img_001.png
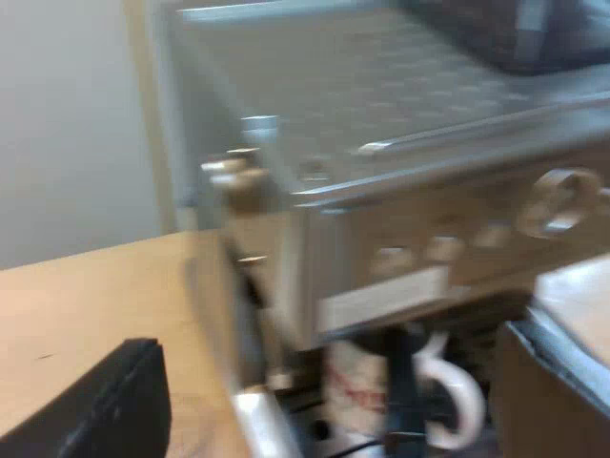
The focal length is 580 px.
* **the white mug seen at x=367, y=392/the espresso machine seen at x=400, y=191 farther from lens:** the white mug
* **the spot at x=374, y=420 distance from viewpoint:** 431 millimeters
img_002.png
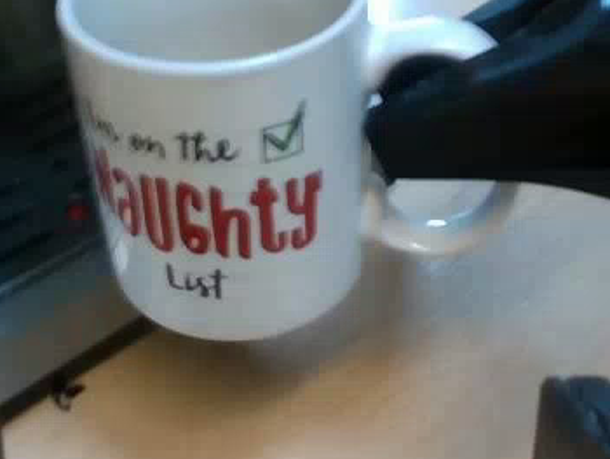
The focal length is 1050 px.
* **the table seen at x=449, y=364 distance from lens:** 430 millimeters
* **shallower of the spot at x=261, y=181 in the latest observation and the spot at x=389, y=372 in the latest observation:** the spot at x=261, y=181 in the latest observation
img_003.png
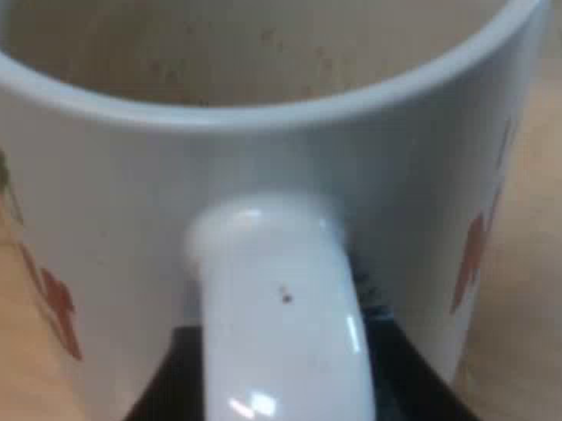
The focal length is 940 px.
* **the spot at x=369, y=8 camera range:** 162 millimeters
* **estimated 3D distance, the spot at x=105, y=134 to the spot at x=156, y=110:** 6 millimeters
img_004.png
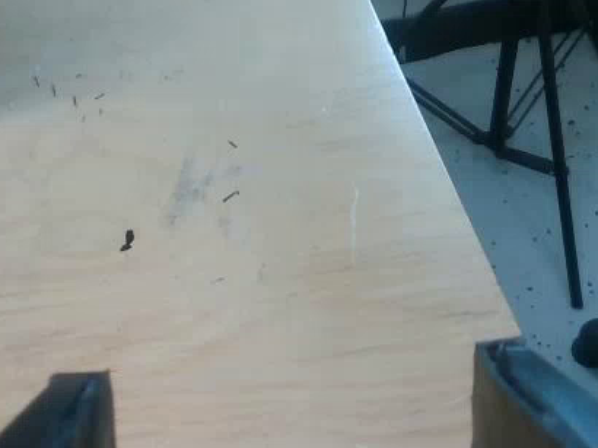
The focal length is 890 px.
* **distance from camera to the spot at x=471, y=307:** 397 millimeters
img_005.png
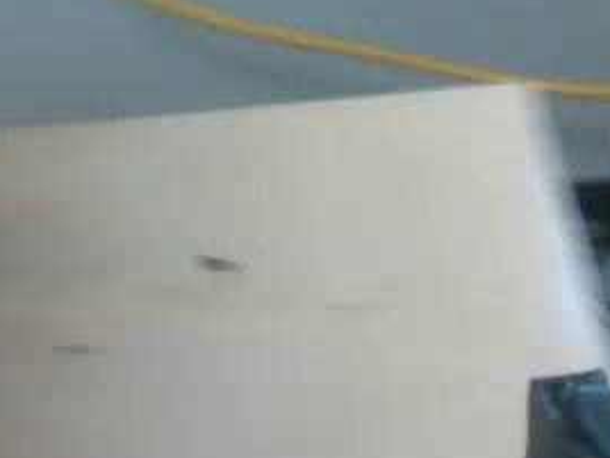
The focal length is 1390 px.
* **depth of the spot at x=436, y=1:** 1245 millimeters
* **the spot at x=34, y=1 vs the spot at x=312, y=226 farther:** the spot at x=34, y=1
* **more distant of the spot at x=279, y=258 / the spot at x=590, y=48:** the spot at x=590, y=48
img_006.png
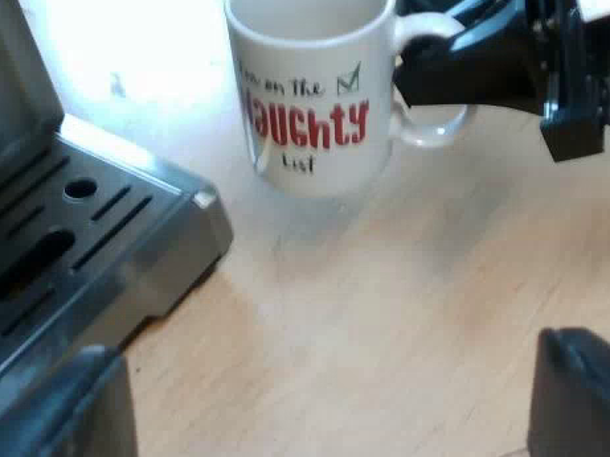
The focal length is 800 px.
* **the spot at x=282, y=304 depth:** 484 millimeters
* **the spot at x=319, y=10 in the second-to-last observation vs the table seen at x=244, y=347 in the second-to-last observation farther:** the spot at x=319, y=10 in the second-to-last observation
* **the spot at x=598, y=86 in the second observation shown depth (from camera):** 249 millimeters
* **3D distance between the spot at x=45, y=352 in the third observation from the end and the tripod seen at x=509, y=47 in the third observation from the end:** 1026 millimeters
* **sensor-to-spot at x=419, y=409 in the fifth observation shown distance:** 574 millimeters
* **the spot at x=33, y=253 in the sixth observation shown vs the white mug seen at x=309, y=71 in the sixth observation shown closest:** the white mug seen at x=309, y=71 in the sixth observation shown
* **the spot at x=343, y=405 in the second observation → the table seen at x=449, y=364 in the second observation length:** 49 millimeters
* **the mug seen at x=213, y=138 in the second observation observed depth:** 262 millimeters
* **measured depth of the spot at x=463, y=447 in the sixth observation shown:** 423 millimeters
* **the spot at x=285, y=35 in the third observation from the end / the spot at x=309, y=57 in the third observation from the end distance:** 25 millimeters
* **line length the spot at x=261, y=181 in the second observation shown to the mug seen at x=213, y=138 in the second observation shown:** 20 millimeters
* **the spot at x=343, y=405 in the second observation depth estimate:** 409 millimeters
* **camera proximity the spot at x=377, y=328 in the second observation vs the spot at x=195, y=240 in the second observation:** the spot at x=195, y=240 in the second observation
